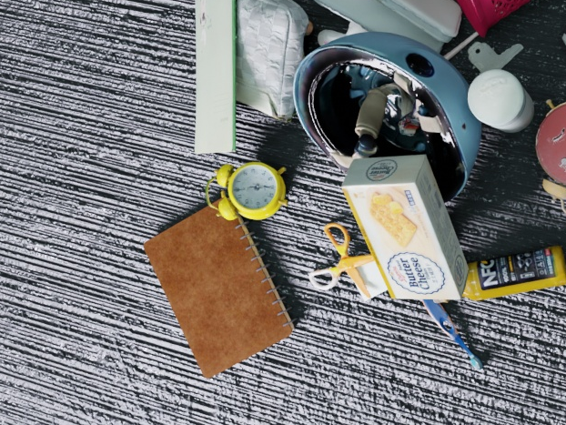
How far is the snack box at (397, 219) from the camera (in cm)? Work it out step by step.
Edge pixels: (382, 157), (439, 302)
Real size across the view: about 20.2 cm
Apparent size = sqrt((439 - 382)^2 + (302 - 157)^2) = 156 px
Focal length: about 830 px
Depth = focal length * real size / apparent size = 830 * 20.2 / 156 = 107.5 cm
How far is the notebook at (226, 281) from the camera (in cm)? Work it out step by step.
Edge pixels: (185, 217), (250, 356)
Real size across the view: about 22.9 cm
Apparent size = sqrt((250 - 185)^2 + (356 - 217)^2) = 153 px
Depth = focal length * real size / apparent size = 830 * 22.9 / 153 = 124.2 cm
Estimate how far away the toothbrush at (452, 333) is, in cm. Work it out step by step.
Edge pixels: (427, 299), (480, 369)
Real size across the view: about 12.3 cm
Apparent size = sqrt((480 - 427)^2 + (369 - 299)^2) = 88 px
Depth = focal length * real size / apparent size = 830 * 12.3 / 88 = 116.0 cm
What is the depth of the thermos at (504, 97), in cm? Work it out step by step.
Edge pixels: (467, 101), (533, 102)
Real size across the view: about 8.4 cm
Apparent size = sqrt((533 - 467)^2 + (102 - 101)^2) = 66 px
Depth = focal length * real size / apparent size = 830 * 8.4 / 66 = 105.6 cm
